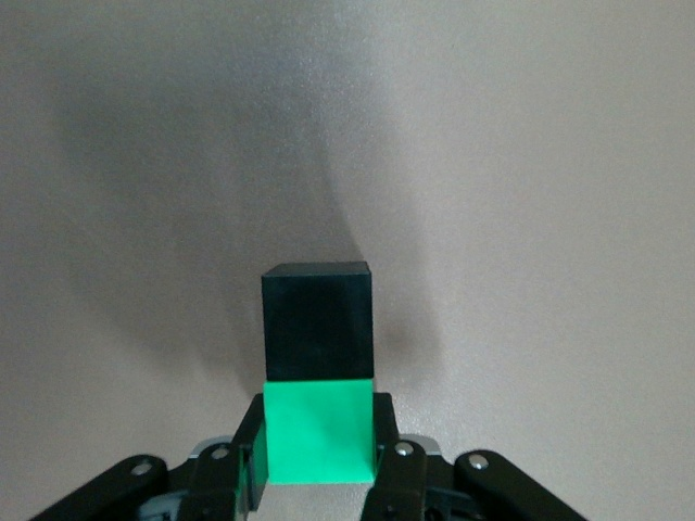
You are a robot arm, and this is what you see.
1. Give your best guess for how wide the green cube near 319,420 is. Answer in cm. Answer in JSON.
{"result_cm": 3.3}
